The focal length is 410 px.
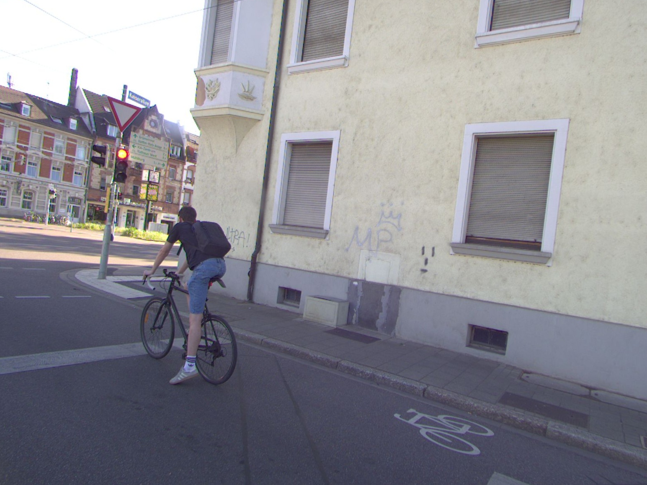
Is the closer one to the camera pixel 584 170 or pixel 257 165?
pixel 584 170

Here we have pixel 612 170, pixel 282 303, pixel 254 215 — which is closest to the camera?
pixel 612 170

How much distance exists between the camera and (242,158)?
31.7 ft

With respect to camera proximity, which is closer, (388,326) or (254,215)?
(388,326)

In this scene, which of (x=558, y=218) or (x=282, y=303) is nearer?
(x=558, y=218)

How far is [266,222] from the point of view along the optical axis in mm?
9154

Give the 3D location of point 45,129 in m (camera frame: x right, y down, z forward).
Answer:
(-33.44, -13.07, 52.76)

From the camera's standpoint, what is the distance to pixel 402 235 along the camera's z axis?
23.8ft

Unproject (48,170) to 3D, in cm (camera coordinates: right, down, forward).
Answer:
(-3350, -843, 5334)

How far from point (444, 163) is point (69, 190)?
59449 millimetres

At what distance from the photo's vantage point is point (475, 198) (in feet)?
22.0

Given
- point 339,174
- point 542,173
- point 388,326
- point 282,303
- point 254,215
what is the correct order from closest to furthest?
point 542,173 → point 388,326 → point 339,174 → point 282,303 → point 254,215

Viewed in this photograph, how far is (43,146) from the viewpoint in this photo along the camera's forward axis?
5280 cm

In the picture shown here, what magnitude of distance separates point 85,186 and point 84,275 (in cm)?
5286

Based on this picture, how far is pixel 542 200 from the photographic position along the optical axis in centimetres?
611

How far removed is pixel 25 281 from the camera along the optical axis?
9165mm

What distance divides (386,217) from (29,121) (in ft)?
189

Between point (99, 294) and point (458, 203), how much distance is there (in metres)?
7.31

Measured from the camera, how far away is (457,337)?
6448 millimetres

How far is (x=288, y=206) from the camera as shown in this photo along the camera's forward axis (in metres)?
9.04

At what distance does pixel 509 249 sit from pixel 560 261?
30.2 inches

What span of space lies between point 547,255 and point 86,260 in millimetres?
14443

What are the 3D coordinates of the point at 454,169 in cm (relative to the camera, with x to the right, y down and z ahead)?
(219, -118, 679)
